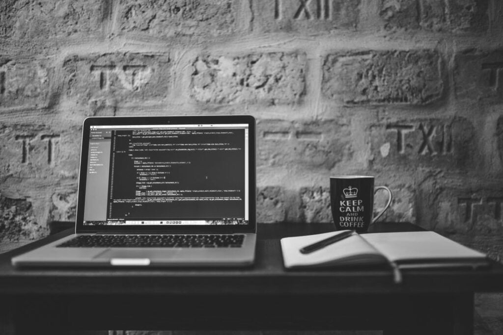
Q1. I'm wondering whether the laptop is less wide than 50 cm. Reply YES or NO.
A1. YES

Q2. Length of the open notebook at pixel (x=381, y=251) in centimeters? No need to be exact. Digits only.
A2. 27

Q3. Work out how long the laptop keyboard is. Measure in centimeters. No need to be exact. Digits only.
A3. 28

